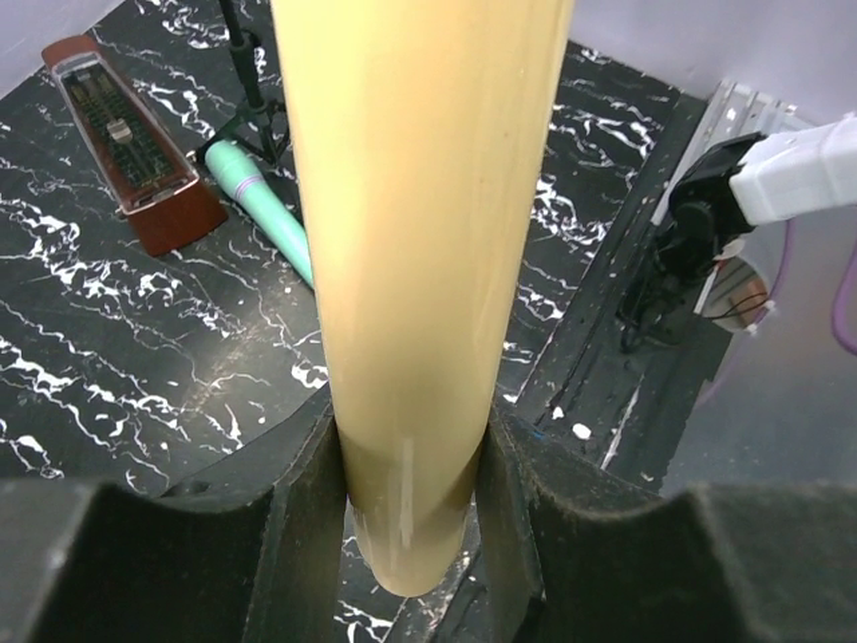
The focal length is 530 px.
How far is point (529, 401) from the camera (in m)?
0.516
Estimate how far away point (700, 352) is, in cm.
53.7
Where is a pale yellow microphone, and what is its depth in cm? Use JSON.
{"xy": [421, 99], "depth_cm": 5.7}
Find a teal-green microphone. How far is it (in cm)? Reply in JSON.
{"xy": [233, 170], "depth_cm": 55.1}
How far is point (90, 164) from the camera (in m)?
0.595
